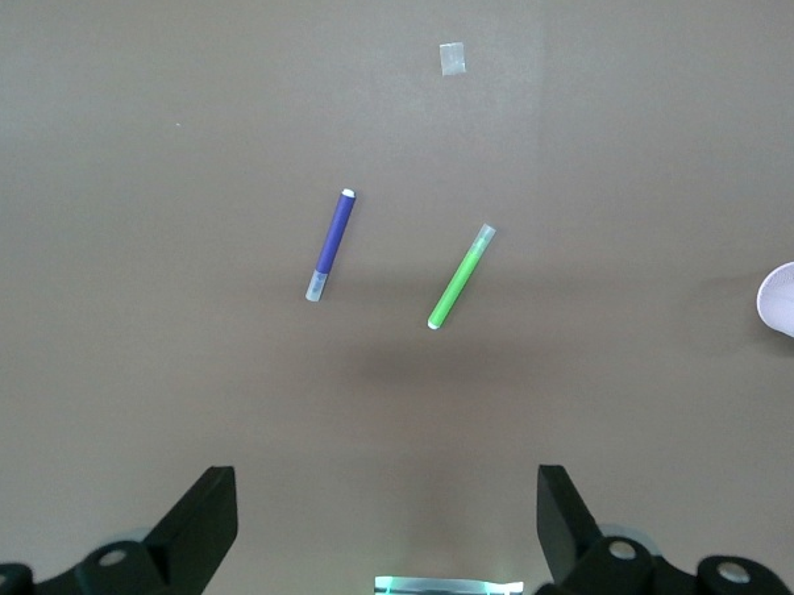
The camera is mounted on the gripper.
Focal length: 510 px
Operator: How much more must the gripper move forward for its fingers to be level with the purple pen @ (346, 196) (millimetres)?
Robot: 395 mm
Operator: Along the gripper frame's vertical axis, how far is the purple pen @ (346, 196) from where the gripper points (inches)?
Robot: 4.8 in up
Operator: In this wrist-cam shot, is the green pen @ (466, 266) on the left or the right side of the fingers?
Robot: right
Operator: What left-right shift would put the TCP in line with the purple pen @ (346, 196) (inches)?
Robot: 2.7 in left
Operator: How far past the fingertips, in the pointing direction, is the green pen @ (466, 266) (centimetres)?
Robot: 39.8 cm
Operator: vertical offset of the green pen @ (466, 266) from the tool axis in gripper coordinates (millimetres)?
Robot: 47 mm up
